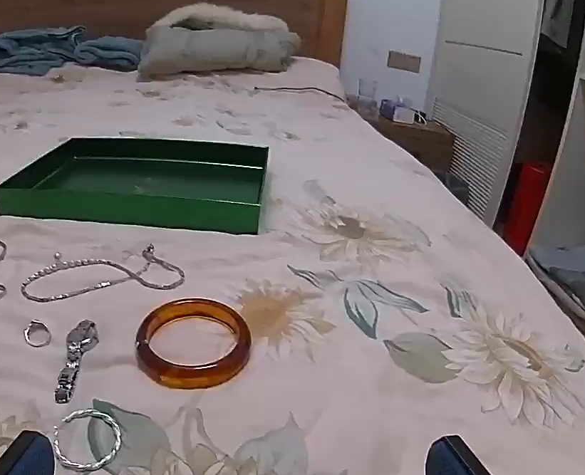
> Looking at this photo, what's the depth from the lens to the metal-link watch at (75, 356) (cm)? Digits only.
25.6
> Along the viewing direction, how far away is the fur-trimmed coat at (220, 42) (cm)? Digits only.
140.3
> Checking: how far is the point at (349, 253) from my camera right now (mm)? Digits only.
417
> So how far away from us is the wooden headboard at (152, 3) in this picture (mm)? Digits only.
1695
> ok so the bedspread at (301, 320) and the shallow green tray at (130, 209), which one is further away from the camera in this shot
shallow green tray
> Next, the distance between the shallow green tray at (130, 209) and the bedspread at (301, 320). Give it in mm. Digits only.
217
